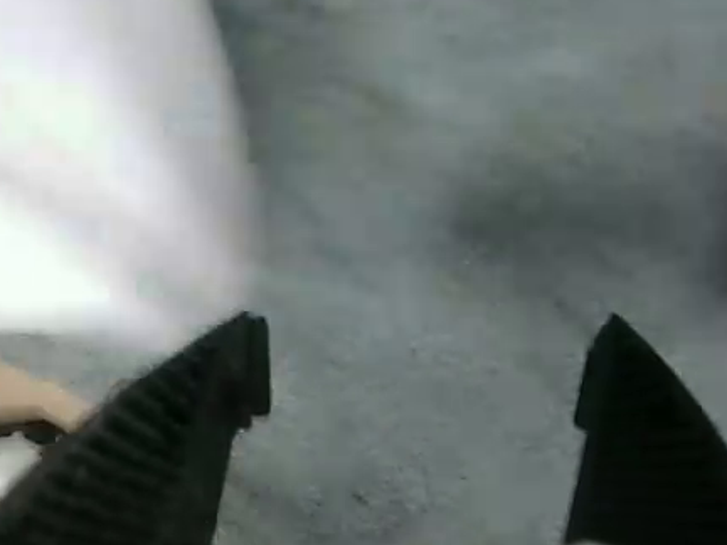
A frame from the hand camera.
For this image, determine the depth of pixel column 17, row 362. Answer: 183 millimeters
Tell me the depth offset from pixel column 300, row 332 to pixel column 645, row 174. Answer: -31 millimeters
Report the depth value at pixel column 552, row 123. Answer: 132 millimeters
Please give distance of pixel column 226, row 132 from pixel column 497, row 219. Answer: 53 millimeters
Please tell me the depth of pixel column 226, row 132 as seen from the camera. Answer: 138 millimeters
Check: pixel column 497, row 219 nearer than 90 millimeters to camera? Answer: no
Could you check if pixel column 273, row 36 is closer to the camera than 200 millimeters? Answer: yes
